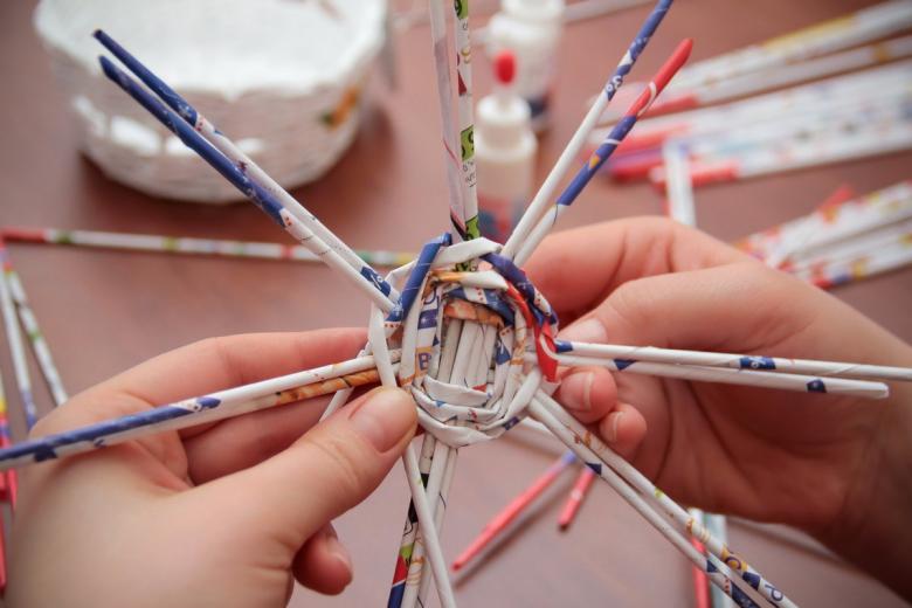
**Tell me the distance between the camera and the white glue bottle cap @ (503, 108). [cm] Format: JSON**
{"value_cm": 58.7}

**The woven center knot — depth in cm? Format: JSON**
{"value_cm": 39.0}

**The glue bottle @ (503, 153) — depth in cm? Format: JSON**
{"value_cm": 58.6}

**ok so pixel (739, 172) and pixel (419, 280), which one is further away from the camera in this shot
Format: JSON**
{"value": "pixel (739, 172)"}

